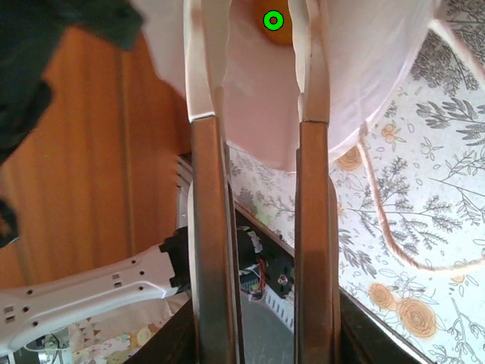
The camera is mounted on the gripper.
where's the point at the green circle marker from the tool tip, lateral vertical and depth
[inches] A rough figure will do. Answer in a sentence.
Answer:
Along the gripper's own axes, the point at the green circle marker is offset from the fingertips by 0 inches right, 3 inches up and 10 inches forward.
